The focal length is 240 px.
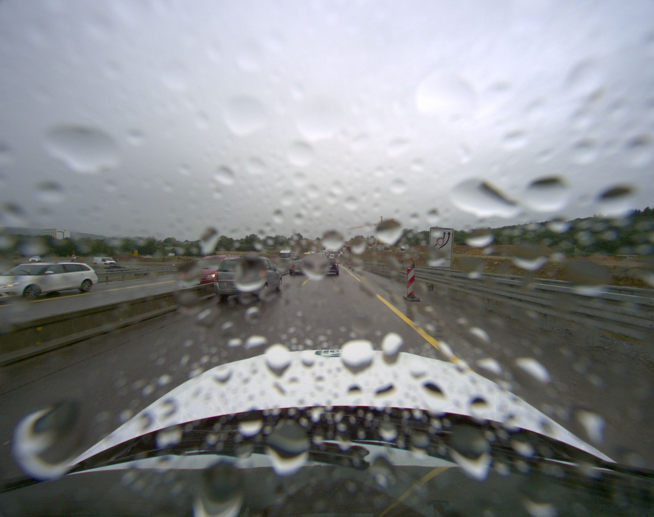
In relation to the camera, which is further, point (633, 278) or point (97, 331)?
point (633, 278)

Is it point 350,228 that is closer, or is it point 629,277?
point 629,277

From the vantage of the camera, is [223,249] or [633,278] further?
[633,278]

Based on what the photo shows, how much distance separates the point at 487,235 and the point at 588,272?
568cm

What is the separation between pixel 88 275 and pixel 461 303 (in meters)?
17.4

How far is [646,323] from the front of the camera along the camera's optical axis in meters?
3.48

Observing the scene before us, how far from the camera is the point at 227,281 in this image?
7.93 meters

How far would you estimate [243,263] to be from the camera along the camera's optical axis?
795cm

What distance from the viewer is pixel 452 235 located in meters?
12.4

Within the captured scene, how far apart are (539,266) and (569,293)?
13647mm

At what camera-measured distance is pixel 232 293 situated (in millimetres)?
7843

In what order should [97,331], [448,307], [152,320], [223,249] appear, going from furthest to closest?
[448,307] → [223,249] → [152,320] → [97,331]

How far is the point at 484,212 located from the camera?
11607mm

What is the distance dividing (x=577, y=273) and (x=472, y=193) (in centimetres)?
709

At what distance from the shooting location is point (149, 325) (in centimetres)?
611

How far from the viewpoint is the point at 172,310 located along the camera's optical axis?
712 cm

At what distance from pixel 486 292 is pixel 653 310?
3958mm

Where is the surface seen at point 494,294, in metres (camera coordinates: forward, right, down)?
(7.03, 4.68, 1.06)

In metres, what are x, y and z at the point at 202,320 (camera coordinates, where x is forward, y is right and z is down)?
(7.56, -3.98, 1.93)

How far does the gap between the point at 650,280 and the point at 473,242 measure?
20.9 feet

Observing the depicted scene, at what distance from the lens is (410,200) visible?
12641 millimetres

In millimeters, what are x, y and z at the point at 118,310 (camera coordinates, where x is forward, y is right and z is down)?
(5485, -4784, 1183)

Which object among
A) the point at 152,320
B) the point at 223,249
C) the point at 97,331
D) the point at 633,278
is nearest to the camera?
the point at 97,331
